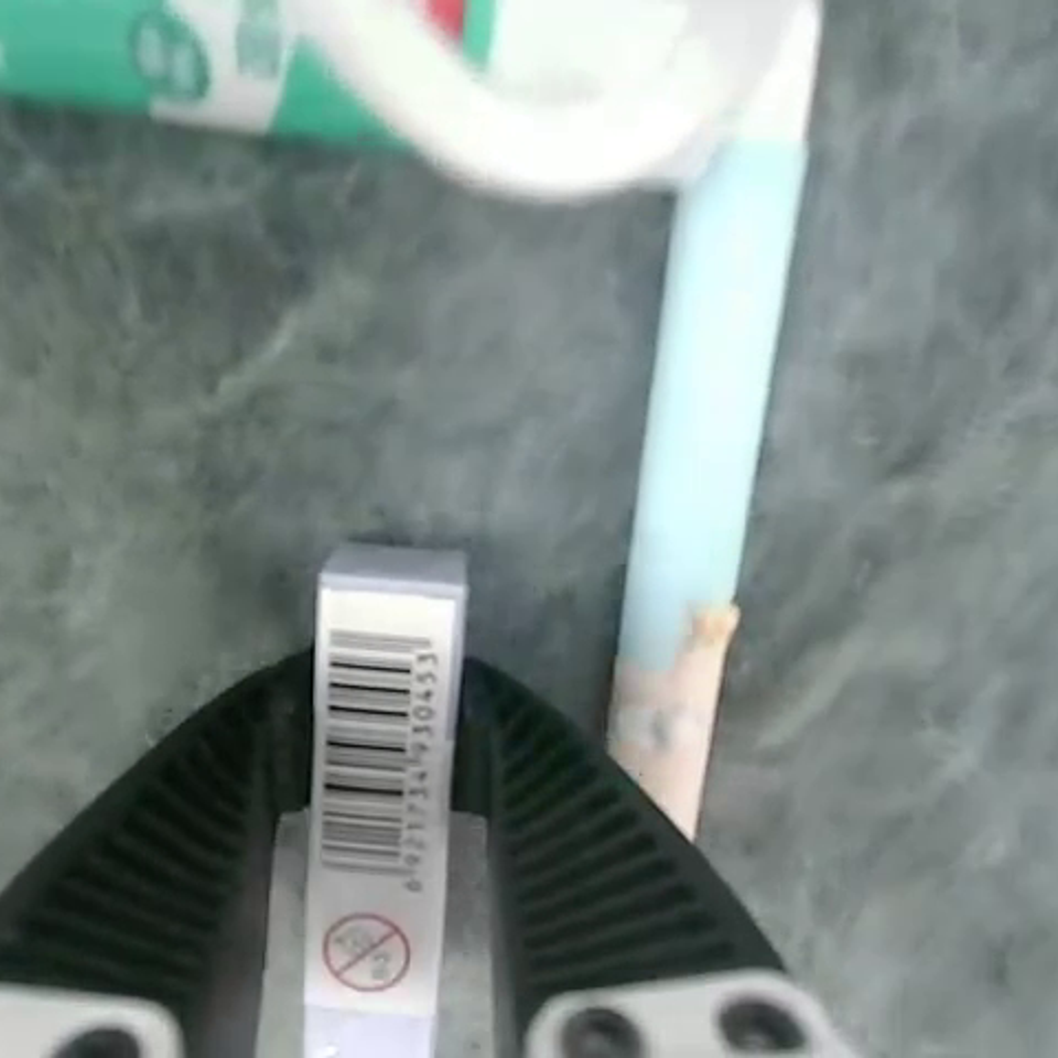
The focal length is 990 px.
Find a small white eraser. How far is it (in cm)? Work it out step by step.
Pixel: (389, 605)
Opposite edges: (312, 800), (449, 805)
Size in pixels = sqrt((449 - 312)**2 + (805 - 800)**2) = 137 px
Physical size ~ 1.6 cm
Distance = focal length * physical size / size in pixels = 990 * 1.6 / 137 = 11.6 cm
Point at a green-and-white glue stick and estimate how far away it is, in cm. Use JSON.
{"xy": [51, 56], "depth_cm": 9.2}
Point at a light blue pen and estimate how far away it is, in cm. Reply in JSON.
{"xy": [704, 419], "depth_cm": 10.8}
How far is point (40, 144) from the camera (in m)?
0.107
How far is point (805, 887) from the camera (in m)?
0.134
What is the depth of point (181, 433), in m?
0.116
